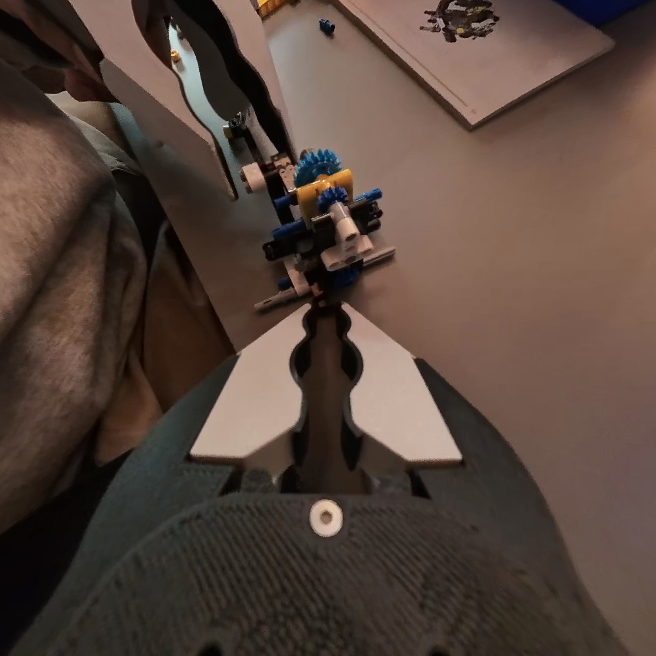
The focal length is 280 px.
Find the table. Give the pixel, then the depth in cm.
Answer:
[497, 319], 14.9 cm

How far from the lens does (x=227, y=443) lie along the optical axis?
6.7 centimetres

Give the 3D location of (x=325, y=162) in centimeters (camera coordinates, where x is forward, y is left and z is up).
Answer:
(11.3, 0.1, 6.8)

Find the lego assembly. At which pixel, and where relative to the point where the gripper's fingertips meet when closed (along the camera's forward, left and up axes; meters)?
(325,227), offset (-0.041, 0.001, 0.027)

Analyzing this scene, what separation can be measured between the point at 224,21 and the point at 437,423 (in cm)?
19.2

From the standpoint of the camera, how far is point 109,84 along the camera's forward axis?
0.11 metres

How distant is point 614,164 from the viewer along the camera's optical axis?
170mm

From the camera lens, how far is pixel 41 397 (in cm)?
13.6

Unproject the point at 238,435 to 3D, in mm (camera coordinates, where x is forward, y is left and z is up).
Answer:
(68, 22, -27)

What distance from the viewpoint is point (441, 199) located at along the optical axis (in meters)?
0.17

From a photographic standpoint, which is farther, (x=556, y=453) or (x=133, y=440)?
(x=133, y=440)

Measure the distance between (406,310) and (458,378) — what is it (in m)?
0.04

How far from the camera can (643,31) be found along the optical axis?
0.20 m

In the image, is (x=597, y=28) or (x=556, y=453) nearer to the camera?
(x=556, y=453)

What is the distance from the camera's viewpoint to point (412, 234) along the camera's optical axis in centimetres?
16.7

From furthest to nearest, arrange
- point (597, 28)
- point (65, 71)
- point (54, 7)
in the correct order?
point (597, 28) → point (65, 71) → point (54, 7)

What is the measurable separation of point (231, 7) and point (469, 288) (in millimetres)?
179

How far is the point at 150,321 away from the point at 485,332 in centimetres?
22.1

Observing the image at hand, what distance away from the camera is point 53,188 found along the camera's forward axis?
0.14m
